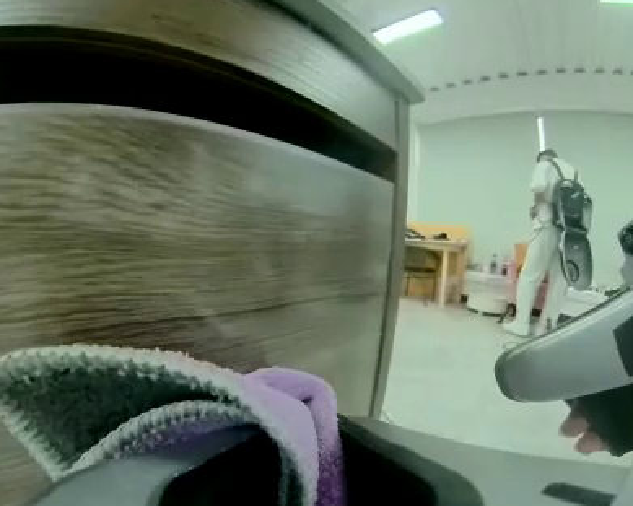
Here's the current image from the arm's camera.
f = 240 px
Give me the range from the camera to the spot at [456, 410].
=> Its depth is about 81.5 centimeters.
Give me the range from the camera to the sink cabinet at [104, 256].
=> Its depth is about 6.4 centimeters.
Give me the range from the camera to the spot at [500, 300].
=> Its depth is about 228.3 centimeters.
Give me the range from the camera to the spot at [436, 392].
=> Its depth is about 95.6 centimeters.
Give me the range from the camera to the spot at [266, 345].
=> Its depth is about 10.9 centimeters.
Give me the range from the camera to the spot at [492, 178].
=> Its depth is about 293.9 centimeters.
